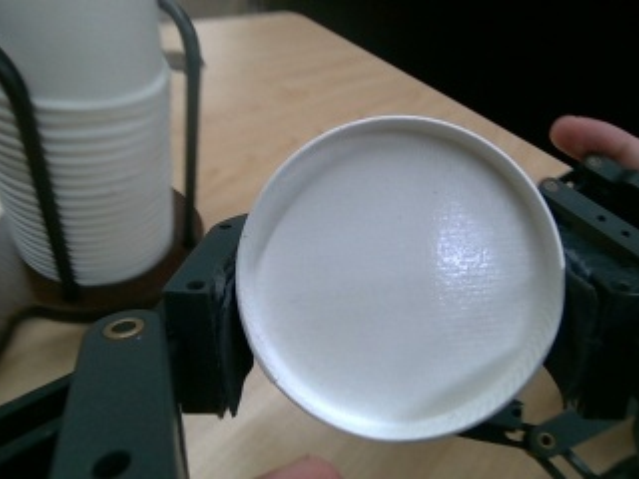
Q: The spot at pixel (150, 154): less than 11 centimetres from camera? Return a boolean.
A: False
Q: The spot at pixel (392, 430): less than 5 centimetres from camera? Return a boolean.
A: False
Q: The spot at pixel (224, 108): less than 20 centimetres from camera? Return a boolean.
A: False
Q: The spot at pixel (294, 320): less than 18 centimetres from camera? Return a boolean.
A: True
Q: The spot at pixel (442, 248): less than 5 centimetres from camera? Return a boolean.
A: False
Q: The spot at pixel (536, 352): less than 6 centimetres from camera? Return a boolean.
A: False
